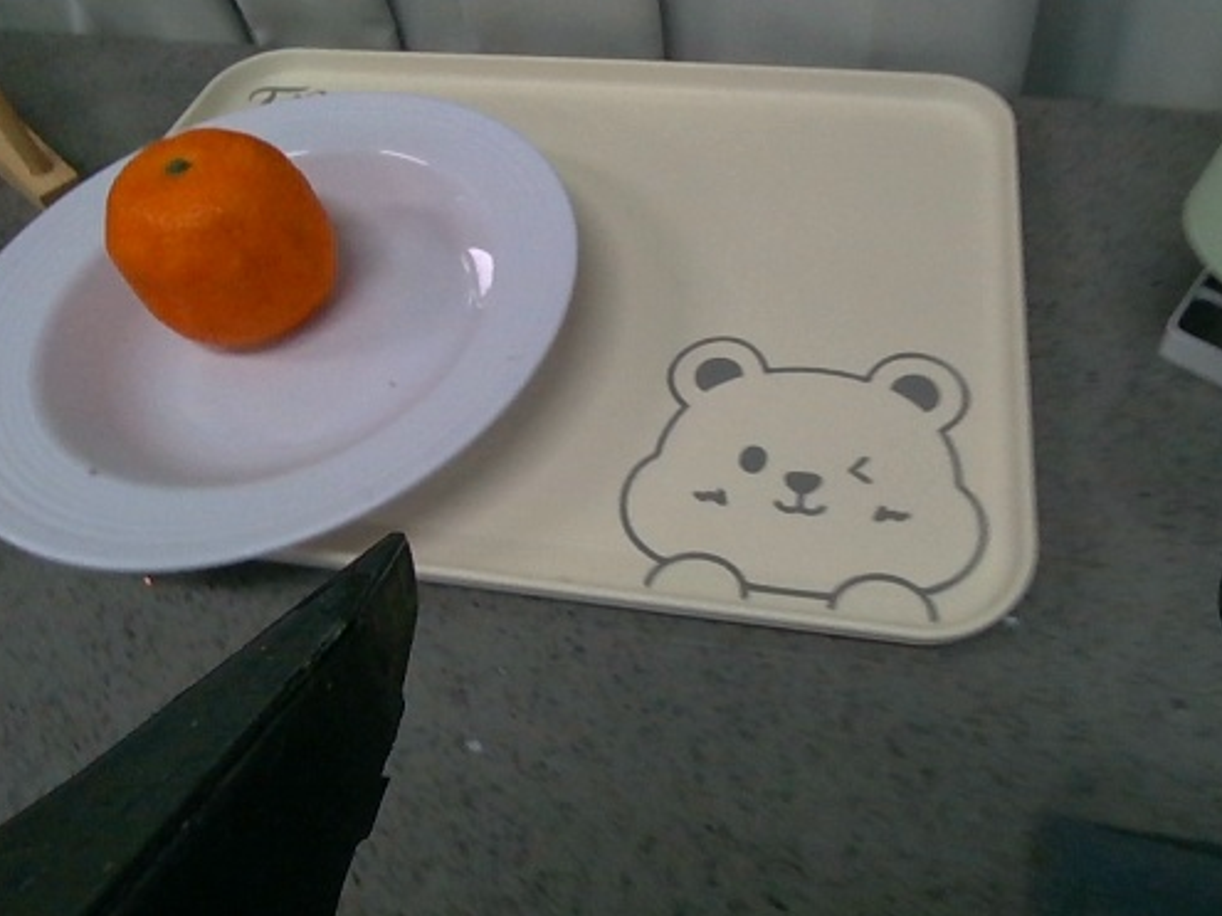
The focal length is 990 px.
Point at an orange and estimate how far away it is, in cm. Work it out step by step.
Position in the image: (218, 228)
Endpoints: (157, 142), (285, 333)
Apparent size = sqrt((285 - 157)^2 + (333 - 142)^2) = 230 px
Real size ≈ 7.7 cm
Distance from the camera = focal length * real size / apparent size = 990 * 7.7 / 230 = 33.1 cm
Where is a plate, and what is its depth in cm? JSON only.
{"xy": [104, 440], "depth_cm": 33.3}
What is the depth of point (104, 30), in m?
0.541
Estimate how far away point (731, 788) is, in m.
0.262
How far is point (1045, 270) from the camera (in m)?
0.380
